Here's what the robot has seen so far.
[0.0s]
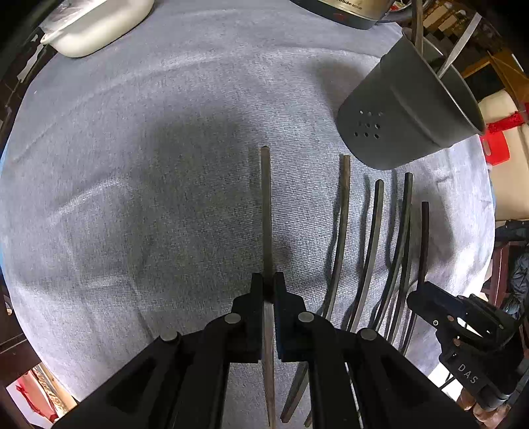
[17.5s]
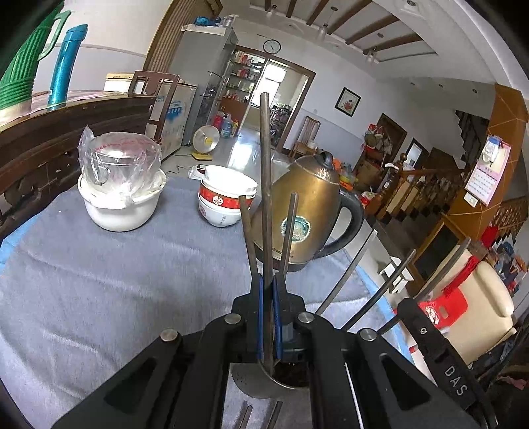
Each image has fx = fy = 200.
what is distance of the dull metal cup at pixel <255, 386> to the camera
0.164 meters.
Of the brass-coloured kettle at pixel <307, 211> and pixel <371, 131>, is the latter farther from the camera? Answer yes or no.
Yes.
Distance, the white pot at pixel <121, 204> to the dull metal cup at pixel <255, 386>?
0.301 meters.
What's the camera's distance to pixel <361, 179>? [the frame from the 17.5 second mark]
4.295 meters.
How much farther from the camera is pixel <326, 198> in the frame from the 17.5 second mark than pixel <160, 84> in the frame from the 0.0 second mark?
0.222 meters.
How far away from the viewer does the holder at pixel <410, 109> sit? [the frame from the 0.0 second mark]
0.078 meters.
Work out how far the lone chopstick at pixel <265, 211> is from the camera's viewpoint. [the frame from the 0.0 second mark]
0.132 meters.
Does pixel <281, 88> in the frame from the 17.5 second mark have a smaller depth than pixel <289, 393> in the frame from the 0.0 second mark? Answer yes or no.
No.
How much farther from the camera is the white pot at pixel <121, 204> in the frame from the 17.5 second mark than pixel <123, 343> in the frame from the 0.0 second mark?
0.141 meters.
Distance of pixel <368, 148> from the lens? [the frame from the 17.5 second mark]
4.238 meters.
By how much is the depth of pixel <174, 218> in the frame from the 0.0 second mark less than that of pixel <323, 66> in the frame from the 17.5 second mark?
3.073 meters.
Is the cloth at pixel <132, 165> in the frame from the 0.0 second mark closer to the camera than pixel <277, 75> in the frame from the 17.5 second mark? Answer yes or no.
Yes.
